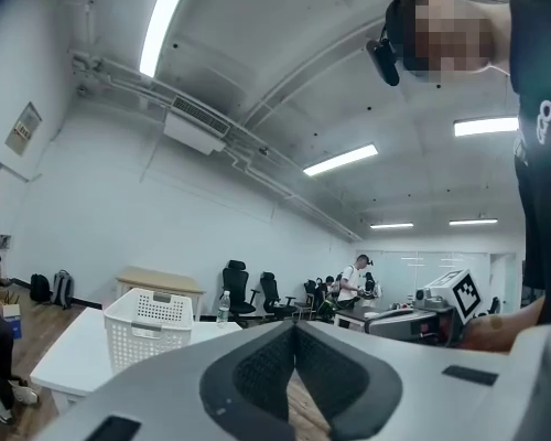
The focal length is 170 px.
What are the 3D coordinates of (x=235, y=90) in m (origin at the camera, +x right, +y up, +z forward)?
(-0.627, 1.956, 2.210)

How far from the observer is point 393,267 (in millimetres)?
4421

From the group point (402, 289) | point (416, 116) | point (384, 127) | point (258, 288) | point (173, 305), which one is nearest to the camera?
point (173, 305)

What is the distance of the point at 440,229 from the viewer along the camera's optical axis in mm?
3688

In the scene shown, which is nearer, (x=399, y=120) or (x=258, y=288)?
(x=399, y=120)

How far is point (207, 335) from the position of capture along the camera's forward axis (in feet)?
2.499

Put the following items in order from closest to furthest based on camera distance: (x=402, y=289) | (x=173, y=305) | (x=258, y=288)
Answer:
1. (x=173, y=305)
2. (x=258, y=288)
3. (x=402, y=289)

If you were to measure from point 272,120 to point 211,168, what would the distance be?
144.5 cm

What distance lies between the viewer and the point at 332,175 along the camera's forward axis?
4.076 metres

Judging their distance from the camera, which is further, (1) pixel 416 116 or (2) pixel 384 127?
(2) pixel 384 127

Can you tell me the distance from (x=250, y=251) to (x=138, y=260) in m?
2.053

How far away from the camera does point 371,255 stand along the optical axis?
5210 mm

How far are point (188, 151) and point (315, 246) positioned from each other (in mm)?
3909

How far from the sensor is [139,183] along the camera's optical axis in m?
2.317

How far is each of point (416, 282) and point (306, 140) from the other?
16.013ft

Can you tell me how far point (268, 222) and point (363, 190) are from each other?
279.3 centimetres

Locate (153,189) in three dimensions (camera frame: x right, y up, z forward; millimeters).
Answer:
(-1998, 554, 2459)

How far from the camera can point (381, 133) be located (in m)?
2.483

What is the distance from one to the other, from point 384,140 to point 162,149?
3.924 metres

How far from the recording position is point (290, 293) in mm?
3920

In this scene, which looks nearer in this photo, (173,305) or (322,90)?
(173,305)

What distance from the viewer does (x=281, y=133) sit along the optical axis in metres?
3.146

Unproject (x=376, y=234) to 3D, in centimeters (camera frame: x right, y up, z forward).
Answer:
(363.9, -43.7, 539.0)
